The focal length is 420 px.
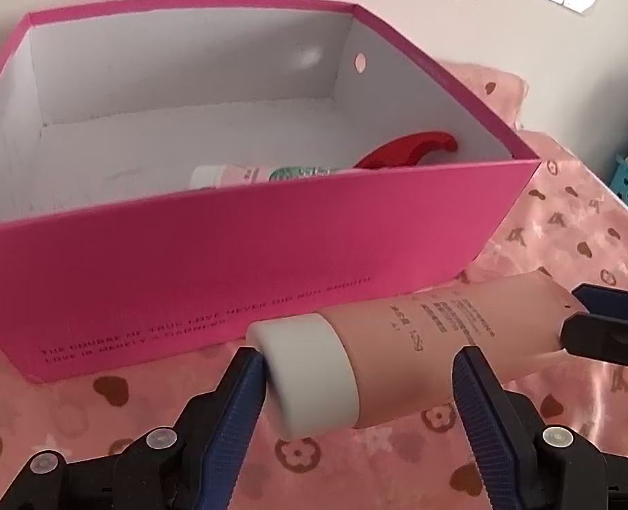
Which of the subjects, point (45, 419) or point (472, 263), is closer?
point (45, 419)

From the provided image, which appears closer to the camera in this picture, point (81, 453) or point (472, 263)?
point (81, 453)

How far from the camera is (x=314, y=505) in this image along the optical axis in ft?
0.547

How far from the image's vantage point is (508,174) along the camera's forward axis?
0.682 feet

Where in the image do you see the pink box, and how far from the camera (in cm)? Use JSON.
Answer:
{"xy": [222, 245], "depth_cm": 16.2}

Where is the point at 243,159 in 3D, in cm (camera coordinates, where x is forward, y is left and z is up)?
(31.9, 5.5, 7.3)

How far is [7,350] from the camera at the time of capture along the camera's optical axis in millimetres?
151

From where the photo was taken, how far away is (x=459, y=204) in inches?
8.25

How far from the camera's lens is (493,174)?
20.1 cm

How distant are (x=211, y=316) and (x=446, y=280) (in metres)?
0.164

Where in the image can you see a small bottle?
(256, 174)

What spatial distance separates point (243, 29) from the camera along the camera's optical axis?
1.053ft

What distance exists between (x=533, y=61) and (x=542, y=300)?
0.491 m

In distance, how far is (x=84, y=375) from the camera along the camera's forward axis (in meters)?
0.187

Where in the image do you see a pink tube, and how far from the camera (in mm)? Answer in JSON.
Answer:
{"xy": [428, 341], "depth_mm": 129}

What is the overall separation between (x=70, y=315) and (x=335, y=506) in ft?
0.461

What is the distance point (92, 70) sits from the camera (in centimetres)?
28.9

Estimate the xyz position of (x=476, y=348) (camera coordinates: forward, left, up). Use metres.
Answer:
(0.107, -0.043, -0.026)

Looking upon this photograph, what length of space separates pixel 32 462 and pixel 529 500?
0.311ft

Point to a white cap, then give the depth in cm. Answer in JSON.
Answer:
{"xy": [308, 376], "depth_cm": 11.4}

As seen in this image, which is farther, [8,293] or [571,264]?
[571,264]
